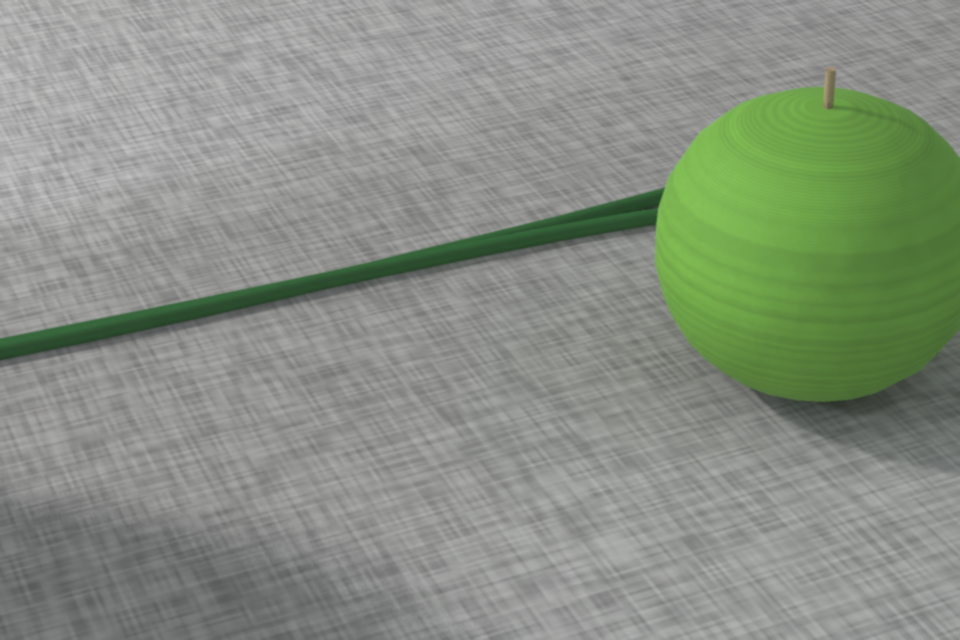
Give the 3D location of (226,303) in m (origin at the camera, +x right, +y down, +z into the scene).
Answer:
(-0.071, -0.005, 0.571)

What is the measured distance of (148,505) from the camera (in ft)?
1.625

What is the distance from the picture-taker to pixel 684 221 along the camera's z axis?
1.653ft

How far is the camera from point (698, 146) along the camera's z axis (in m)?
0.514

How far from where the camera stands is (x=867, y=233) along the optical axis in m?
0.483

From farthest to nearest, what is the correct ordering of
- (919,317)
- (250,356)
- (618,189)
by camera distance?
(618,189)
(250,356)
(919,317)

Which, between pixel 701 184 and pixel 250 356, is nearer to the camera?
pixel 701 184

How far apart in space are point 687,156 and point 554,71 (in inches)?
8.05

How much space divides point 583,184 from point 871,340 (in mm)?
166

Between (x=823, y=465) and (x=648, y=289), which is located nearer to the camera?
(x=823, y=465)

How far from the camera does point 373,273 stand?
586mm

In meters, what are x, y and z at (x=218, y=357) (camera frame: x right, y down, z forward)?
(-0.071, 0.010, 0.553)

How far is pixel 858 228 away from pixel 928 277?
0.022 meters

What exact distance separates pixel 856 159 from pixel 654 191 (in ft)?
0.456

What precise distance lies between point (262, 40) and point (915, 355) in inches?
12.69

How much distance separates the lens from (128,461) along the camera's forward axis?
0.511 meters

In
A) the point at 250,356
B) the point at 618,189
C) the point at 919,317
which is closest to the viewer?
the point at 919,317

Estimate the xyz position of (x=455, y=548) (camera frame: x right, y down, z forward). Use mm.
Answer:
(-6, 53, 479)

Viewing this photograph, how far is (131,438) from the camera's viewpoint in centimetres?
52.0

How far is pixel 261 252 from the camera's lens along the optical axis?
1.981 ft

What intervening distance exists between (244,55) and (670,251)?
267mm

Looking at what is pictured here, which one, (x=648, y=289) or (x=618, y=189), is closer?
(x=648, y=289)

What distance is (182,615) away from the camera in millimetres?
459
